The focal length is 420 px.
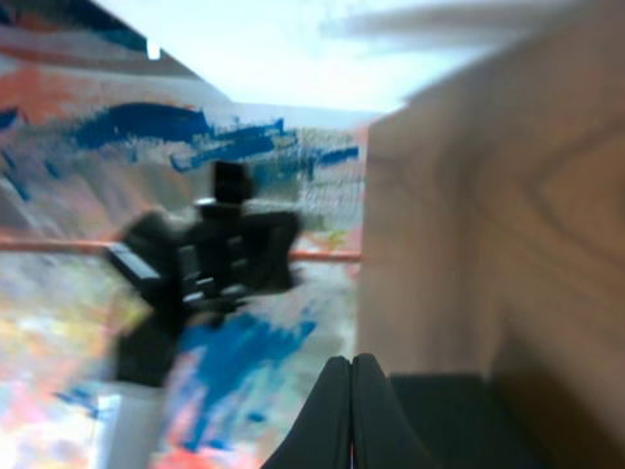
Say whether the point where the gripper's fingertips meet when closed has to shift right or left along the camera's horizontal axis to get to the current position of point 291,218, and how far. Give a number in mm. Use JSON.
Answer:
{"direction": "left", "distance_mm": 23}

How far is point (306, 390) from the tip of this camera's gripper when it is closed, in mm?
1338

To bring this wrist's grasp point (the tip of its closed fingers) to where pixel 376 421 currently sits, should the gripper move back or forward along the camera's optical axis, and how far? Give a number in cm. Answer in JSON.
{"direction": "back", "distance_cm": 3.2}

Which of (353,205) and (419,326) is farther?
(353,205)

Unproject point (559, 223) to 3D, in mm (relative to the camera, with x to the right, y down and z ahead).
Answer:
(151, -7, 247)

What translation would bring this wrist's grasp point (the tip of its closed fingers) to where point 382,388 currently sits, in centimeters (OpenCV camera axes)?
(0.5, -0.7, -2.1)

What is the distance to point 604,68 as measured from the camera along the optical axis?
0.691 feet

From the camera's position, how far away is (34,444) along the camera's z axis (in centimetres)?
136.1

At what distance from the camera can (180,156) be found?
1215 millimetres

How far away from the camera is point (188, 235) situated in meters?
0.371

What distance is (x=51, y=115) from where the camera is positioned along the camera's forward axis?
46.88 inches

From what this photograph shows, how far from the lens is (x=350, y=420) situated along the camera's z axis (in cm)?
7.1

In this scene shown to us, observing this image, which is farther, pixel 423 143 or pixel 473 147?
pixel 423 143

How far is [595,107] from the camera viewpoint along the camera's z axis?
21.7 centimetres

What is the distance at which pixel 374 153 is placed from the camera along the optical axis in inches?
34.43

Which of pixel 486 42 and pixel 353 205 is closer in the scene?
pixel 486 42

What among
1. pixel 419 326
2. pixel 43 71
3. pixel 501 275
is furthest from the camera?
pixel 43 71

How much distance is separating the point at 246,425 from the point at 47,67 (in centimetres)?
118.2

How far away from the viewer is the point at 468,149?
15.40 inches

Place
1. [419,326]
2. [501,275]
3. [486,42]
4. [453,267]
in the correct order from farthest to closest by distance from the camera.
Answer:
[419,326], [453,267], [486,42], [501,275]

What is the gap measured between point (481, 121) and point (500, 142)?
0.152ft

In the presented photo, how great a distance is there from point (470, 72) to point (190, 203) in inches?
38.74

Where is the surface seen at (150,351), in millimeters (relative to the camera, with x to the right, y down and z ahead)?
(-158, 114, 427)

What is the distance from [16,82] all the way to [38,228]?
1.293ft

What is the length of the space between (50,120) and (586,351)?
53.20 inches

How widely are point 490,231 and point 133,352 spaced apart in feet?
1.160

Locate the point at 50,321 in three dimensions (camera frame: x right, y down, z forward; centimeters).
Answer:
(-76.8, 25.5, 129.9)
